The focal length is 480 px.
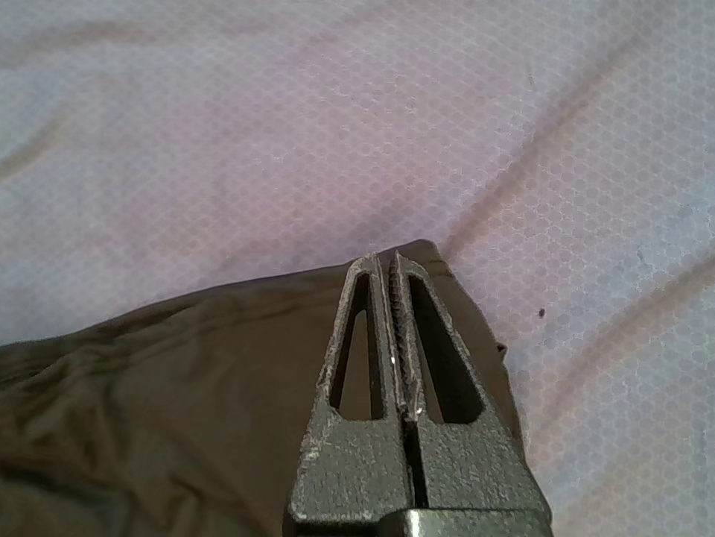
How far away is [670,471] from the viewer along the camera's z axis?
256 mm

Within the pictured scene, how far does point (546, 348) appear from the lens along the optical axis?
0.267 metres

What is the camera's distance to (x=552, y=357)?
0.873ft

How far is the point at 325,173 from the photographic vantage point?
0.287 m

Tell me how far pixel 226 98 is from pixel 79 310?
16.3cm

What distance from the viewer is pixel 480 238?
0.276 m

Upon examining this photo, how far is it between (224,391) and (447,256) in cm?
14.9

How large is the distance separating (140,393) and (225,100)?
0.182 m

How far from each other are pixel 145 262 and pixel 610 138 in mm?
286

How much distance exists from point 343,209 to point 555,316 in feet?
0.441

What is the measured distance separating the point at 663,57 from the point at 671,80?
14 millimetres

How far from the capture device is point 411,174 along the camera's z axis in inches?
11.10

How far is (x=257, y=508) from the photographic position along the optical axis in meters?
0.261

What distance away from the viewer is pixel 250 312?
27.5cm

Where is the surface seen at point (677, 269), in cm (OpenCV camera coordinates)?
(17.3, 0.1, 26.1)

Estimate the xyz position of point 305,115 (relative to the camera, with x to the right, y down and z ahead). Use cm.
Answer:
(-3.2, -9.3, 28.9)

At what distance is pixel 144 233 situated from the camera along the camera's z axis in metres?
0.297

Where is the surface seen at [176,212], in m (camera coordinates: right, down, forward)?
(-0.113, -0.035, 0.295)
